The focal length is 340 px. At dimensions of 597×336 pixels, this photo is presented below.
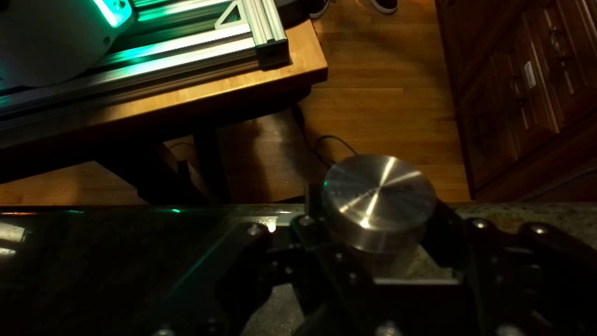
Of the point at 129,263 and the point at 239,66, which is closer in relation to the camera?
the point at 129,263

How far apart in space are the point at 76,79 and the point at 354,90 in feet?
4.019

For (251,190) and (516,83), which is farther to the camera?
(251,190)

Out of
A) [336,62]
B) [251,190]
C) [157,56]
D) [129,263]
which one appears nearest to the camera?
[129,263]

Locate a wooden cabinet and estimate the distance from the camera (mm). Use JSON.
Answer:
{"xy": [512, 103], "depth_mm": 975}

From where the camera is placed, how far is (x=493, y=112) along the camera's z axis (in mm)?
1080

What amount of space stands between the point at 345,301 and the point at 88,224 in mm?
341

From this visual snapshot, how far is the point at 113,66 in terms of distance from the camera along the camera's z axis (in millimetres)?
380

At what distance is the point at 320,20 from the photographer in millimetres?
1614

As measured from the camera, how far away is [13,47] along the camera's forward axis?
312 millimetres

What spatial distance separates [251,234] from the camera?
114 mm

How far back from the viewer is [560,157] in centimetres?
79.5

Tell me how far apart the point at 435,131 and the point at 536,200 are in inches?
22.35

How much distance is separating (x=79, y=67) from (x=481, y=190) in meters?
1.189

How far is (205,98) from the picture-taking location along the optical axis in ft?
1.332

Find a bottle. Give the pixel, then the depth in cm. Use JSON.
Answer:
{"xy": [373, 243], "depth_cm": 13.0}

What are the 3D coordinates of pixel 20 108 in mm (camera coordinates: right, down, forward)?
(-303, -65, 369)

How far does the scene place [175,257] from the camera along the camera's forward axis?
12.78 inches

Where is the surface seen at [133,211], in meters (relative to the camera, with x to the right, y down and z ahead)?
(-0.167, 0.042, 0.342)
